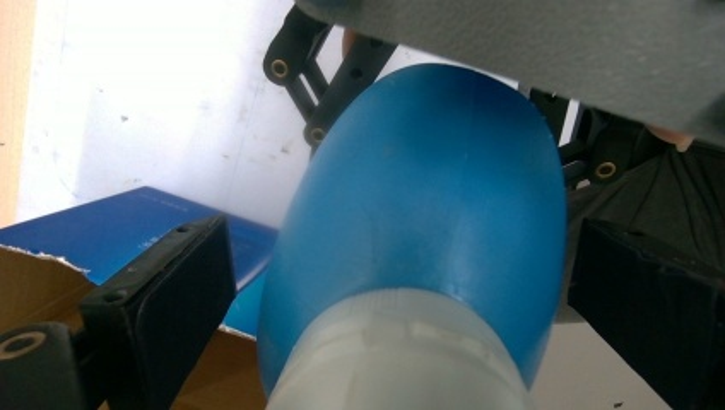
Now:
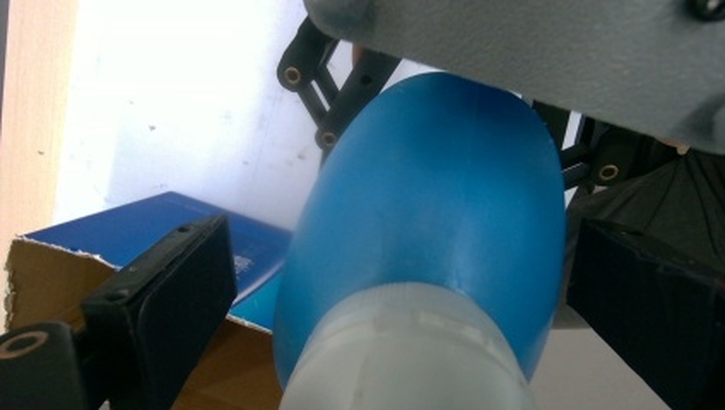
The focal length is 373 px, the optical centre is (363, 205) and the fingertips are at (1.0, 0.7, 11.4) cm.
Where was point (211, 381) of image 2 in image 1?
[190, 388]
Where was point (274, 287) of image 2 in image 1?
[257, 291]
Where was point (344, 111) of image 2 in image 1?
[333, 106]
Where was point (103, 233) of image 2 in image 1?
[70, 232]
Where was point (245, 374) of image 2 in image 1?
[227, 380]
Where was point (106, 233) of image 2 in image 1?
[74, 232]
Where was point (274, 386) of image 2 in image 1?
[258, 393]
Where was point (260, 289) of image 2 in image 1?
[242, 292]
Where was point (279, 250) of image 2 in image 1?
[264, 248]
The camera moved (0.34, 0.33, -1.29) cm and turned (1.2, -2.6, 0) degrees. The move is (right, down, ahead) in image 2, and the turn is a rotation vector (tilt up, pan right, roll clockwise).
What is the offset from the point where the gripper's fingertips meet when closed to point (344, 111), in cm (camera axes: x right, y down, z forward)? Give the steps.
Same point in image 1: (333, 106)
Lens distortion: small
Without the rotation = (333, 106) rotated by (-1.2, 2.6, 0) degrees = (350, 115)
Parallax in x = 350 - 344 = 6 px, too small to triangulate
Estimated depth ≈ 15.8 cm
Right of the camera = (x - centre x) * depth / focal length = (344 - 363) * 15.8 / 373 = -0.8 cm
Down from the camera = (y - centre y) * depth / focal length = (111 - 205) * 15.8 / 373 = -4.0 cm
Offset = (right, down, depth) - fingertips = (-0.8, -4.0, 15.8) - (1.0, 0.7, 11.4) = (-1.8, -4.7, 4.4) cm
Is that point where the fingertips would close? no
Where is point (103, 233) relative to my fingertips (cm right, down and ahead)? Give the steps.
Same point in image 1: (70, 232)
Lens distortion: small
Without the rotation = (70, 232) rotated by (-1.2, 2.6, 0) degrees = (96, 239)
Parallax in x = 96 - 103 = -7 px, too small to triangulate
Estimated depth ≈ 26.5 cm
Right of the camera ≈ -18.7 cm
Down from the camera ≈ 2.0 cm
Offset = (right, down, depth) - fingertips = (-18.7, 2.0, 26.5) - (1.0, 0.7, 11.4) = (-19.7, 1.3, 15.1) cm
Is that point where the fingertips would close? no
